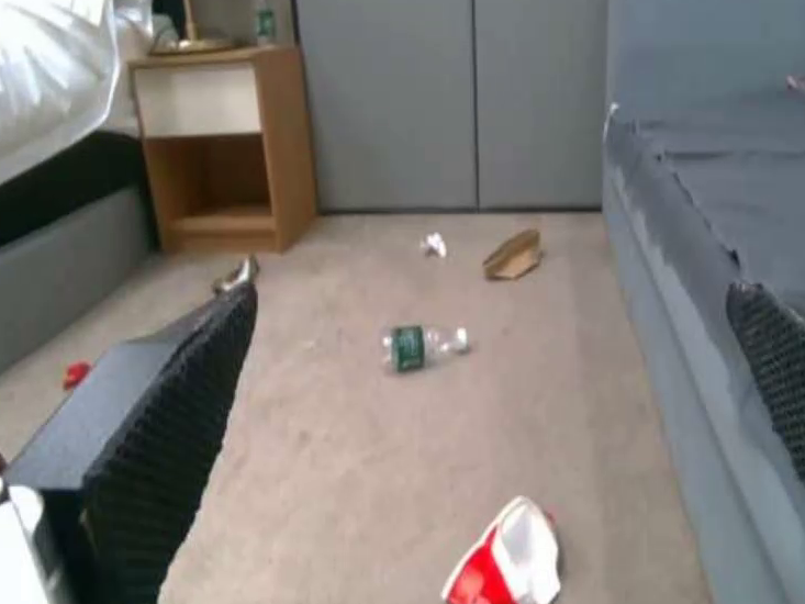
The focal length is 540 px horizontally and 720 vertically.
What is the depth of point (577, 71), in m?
1.688
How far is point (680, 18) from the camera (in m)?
1.413
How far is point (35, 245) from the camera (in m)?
1.204
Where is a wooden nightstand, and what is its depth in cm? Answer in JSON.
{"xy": [224, 124], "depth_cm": 156.1}
